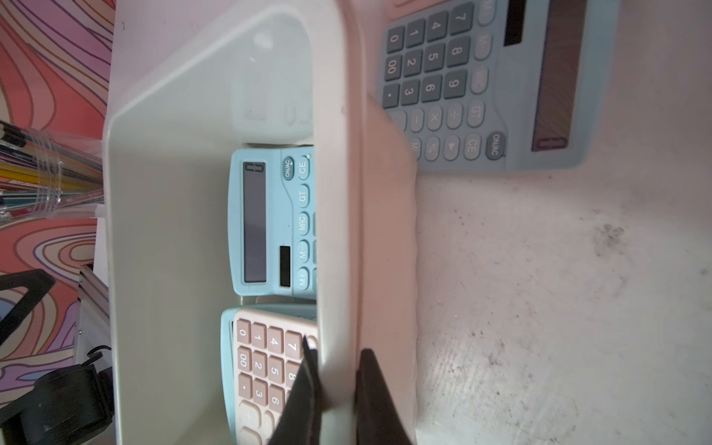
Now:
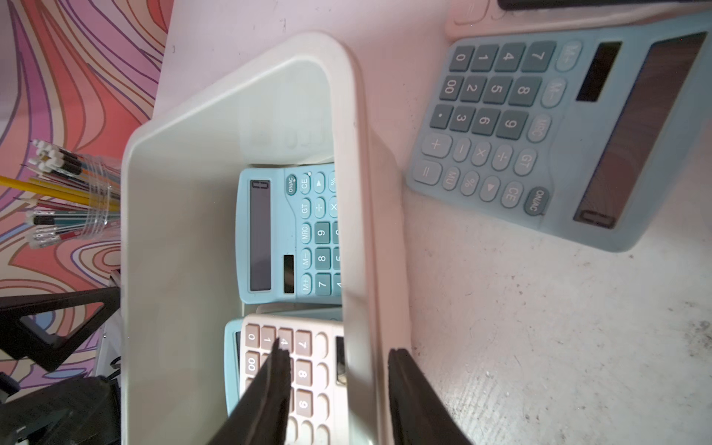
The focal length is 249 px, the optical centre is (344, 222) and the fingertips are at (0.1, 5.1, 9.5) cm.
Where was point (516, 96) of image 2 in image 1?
[452, 58]
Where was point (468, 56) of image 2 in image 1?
[401, 35]
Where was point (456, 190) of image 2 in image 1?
[422, 158]
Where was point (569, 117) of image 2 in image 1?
[502, 62]
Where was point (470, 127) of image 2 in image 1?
[418, 97]
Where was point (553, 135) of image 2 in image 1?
[493, 82]
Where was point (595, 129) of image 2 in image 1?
[526, 66]
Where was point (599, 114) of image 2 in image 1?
[526, 52]
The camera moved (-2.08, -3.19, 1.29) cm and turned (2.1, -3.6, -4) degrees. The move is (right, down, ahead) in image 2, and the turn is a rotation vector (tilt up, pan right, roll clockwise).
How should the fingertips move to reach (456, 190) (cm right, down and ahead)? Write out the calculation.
In image 1: (422, 158)
Lens distortion: small, but non-square pixels can throw off triangulation
Estimated depth ≈ 20.0 cm
Right of the camera ≈ 9.1 cm
Down from the camera ≈ -2.4 cm
From the fingertips = (right, down, depth) − fingertips = (9.1, -2.4, 20.0) − (0.1, 5.1, 9.5) = (9.0, -7.5, 10.5) cm
Between the fingers? no
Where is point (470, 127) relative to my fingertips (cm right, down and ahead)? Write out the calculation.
In image 1: (418, 97)
Lens distortion: small, but non-square pixels can throw off triangulation
Estimated depth ≈ 19.6 cm
Right of the camera ≈ 10.0 cm
Down from the camera ≈ -7.0 cm
From the fingertips = (right, down, depth) − fingertips = (10.0, -7.0, 19.6) − (0.1, 5.1, 9.5) = (9.9, -12.1, 10.1) cm
Between the fingers? no
